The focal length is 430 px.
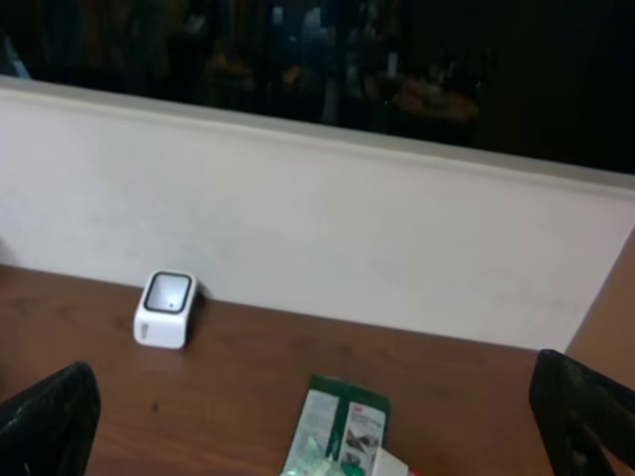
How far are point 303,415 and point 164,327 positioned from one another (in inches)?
10.99

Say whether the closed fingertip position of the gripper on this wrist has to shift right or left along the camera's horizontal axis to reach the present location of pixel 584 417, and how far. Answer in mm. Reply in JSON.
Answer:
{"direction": "right", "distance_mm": 52}

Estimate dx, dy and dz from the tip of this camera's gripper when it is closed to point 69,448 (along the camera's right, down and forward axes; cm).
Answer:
(-4.7, 0.8, -1.1)

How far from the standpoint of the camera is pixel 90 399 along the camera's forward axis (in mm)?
92

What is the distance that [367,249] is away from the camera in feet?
2.647

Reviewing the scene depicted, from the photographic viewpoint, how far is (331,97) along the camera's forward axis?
740 millimetres

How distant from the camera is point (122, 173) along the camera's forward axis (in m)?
0.762

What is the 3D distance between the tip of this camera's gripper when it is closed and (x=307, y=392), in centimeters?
66.7

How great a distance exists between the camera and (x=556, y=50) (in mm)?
690

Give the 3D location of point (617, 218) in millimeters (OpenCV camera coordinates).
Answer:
(514, -33, 745)

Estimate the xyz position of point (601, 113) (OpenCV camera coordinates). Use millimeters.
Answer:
(476, -210, 726)

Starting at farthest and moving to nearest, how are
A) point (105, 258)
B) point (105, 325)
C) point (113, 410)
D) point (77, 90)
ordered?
point (105, 258) > point (105, 325) > point (77, 90) > point (113, 410)

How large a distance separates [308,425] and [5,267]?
27.93 inches

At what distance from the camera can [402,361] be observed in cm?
81.9

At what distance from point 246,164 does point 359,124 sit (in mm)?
210

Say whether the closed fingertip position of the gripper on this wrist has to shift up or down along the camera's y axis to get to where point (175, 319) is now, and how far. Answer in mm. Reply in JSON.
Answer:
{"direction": "down", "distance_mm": 106}

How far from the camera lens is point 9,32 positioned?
28.09 inches

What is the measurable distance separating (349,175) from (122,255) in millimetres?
484

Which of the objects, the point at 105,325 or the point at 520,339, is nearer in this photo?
the point at 105,325

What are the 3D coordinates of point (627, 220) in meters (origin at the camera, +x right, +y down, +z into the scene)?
(0.533, -0.031, 0.745)

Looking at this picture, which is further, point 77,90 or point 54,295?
point 54,295

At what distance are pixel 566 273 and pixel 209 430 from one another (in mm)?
684

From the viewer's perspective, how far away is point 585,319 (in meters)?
0.848

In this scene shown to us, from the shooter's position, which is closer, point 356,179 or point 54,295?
point 356,179

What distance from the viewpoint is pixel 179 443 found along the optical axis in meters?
0.611

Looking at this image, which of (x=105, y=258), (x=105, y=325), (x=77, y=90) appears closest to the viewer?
(x=77, y=90)

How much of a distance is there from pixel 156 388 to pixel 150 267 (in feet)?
0.877
